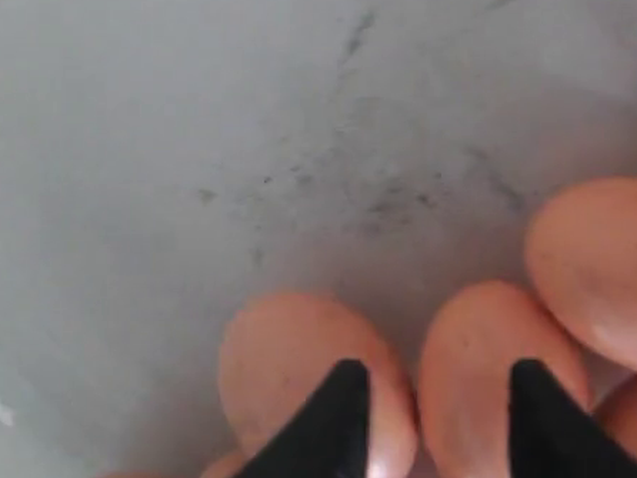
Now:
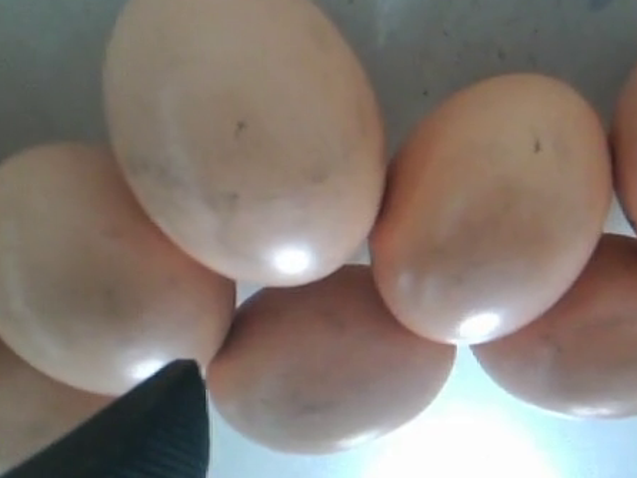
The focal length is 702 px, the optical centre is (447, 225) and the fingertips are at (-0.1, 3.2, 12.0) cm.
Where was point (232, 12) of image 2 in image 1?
[269, 322]
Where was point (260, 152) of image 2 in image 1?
[298, 392]
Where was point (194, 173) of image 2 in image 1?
[271, 420]
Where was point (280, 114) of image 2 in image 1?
[305, 369]
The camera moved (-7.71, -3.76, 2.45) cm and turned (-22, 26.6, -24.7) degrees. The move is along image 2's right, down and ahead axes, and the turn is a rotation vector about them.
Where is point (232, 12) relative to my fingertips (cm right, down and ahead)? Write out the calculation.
Match in image 1: (269, 322)
Lens distortion: small
Without the rotation = (269, 322) rotated by (22, -26.6, 24.7) degrees = (-141, -164)
Disparity in x = -141 - 232 = -373 px
Pixels from centre = -141 - 447 = -588 px
Depth = (focal length * move right - pixels from centre * move ahead) / disparity = (702 * (-7.71) - (-588) * 2.45) / (-373) = (-5412.42 - (-1440.6)) / (-373) = -3971.82 / (-373) = 10.6 cm
Right of the camera = (x - centre x) * depth / focal length = (232 - 447) * 10.6 / 702 = -3.2 cm
Down from the camera = (y - centre y) * depth / focal length = (12 - 225) * 10.6 / 702 = -3.2 cm
Offset = (right, down, depth) - fingertips = (-3.2, -3.2, 10.6) - (-0.1, 3.2, 12.0) = (-3.1, -6.4, -1.4) cm
Is that point where the fingertips would close? no
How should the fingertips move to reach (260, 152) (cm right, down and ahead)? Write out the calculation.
Match in image 1: (298, 392)
Lens distortion: small
Without the rotation = (298, 392) rotated by (22, -26.6, 24.7) degrees = (-119, -54)
Disparity in x = -119 - 260 = -379 px
Pixels from centre = -119 - 447 = -566 px
Depth = (focal length * move right - pixels from centre * move ahead) / disparity = (702 * (-7.71) - (-566) * 2.45) / (-379) = (-5412.42 - (-1386.7)) / (-379) = -4025.72 / (-379) = 10.6 cm
Right of the camera = (x - centre x) * depth / focal length = (260 - 447) * 10.6 / 702 = -2.8 cm
Down from the camera = (y - centre y) * depth / focal length = (152 - 225) * 10.6 / 702 = -1.1 cm
Offset = (right, down, depth) - fingertips = (-2.8, -1.1, 10.6) - (-0.1, 3.2, 12.0) = (-2.7, -4.3, -1.4) cm
Is that point where the fingertips would close? no
